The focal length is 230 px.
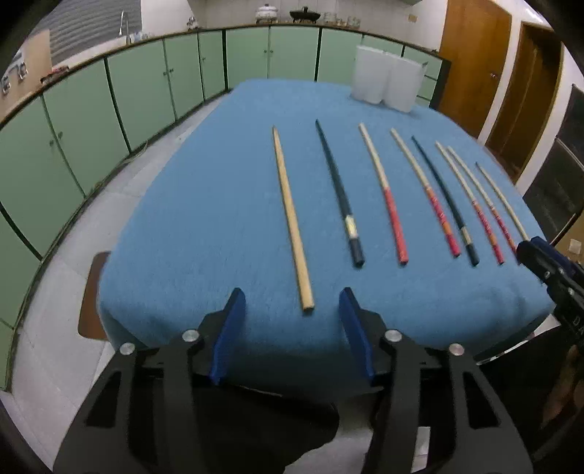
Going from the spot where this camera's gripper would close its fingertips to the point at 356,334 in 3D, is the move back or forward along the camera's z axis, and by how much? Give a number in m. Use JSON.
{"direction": "back", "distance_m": 0.044}

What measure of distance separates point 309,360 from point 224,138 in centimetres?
26.1

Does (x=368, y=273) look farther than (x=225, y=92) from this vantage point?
No

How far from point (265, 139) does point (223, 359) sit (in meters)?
0.246

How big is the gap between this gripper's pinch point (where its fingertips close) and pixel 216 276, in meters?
0.052

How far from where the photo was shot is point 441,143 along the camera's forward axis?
31.1 centimetres

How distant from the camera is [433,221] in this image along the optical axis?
0.600 feet

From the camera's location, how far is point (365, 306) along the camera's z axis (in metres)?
0.132

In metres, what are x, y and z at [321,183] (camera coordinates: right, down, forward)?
(0.026, -0.052, 0.204)

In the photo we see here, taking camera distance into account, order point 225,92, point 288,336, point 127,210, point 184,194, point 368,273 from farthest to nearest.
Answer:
1. point 225,92
2. point 127,210
3. point 184,194
4. point 368,273
5. point 288,336

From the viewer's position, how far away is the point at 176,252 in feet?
0.492

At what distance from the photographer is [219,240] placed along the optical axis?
158 mm

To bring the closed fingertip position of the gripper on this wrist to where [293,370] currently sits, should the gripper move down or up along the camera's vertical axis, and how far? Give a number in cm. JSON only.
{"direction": "down", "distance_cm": 4.8}

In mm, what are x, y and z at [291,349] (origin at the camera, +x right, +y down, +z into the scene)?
(-1, 64, 120)

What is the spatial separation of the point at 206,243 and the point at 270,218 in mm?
52

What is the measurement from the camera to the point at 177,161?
225 millimetres

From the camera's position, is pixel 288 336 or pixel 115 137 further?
pixel 115 137

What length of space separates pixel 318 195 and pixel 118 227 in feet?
3.398

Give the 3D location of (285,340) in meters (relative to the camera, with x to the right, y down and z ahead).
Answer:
(-0.005, 0.059, 0.121)

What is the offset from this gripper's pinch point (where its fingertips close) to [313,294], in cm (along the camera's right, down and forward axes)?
(1.2, 0.0, 0.6)

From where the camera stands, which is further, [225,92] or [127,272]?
[225,92]

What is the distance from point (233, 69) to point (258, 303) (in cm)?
250.1

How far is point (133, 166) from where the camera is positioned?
110.8cm

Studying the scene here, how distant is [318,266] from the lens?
0.149 m

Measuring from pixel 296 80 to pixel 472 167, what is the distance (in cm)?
46.3

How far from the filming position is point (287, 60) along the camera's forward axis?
162.2 cm

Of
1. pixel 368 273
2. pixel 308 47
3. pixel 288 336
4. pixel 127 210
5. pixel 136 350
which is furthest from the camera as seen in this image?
pixel 308 47
